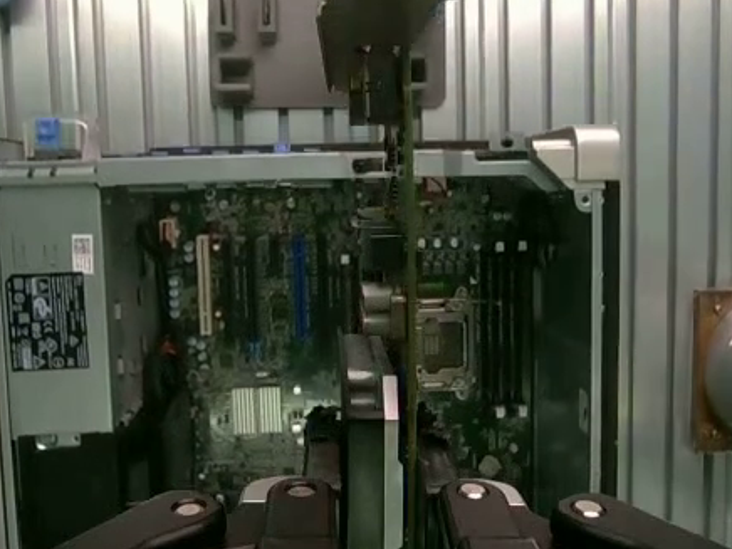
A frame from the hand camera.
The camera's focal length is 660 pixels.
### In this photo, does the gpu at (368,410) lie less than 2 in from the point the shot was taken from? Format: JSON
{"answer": false}

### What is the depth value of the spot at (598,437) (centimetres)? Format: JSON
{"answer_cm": 46.3}

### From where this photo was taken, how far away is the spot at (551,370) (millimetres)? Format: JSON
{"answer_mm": 566}

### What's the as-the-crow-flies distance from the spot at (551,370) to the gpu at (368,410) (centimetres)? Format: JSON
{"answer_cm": 46.5}

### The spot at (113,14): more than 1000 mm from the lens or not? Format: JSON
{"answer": false}

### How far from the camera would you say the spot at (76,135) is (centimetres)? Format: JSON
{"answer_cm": 42.7}

